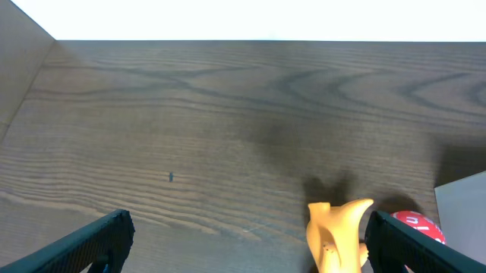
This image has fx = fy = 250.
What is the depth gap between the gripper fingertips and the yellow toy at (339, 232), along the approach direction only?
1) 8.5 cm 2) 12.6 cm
2)
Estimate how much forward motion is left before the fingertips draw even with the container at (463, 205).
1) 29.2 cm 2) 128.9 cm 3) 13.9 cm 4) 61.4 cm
3)
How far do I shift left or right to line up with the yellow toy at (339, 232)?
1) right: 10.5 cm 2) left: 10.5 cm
1)
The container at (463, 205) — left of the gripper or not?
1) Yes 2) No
2)
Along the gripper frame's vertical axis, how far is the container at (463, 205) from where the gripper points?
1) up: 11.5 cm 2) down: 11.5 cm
2)
